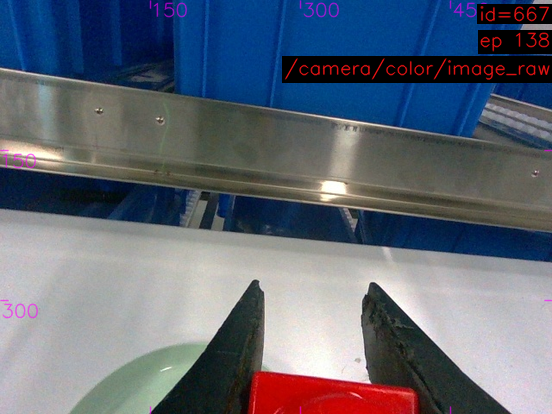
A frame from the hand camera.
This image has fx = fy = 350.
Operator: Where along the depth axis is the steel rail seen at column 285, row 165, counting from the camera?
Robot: 0.365m
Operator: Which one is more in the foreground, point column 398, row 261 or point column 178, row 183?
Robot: point column 178, row 183
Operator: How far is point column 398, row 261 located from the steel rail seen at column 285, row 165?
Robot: 0.222m
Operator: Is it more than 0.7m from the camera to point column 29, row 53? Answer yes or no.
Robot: no
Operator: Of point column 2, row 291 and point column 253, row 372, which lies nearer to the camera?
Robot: point column 253, row 372
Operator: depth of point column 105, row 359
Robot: 0.299m
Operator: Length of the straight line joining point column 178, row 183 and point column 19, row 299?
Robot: 0.190m
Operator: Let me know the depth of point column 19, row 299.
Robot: 0.333m
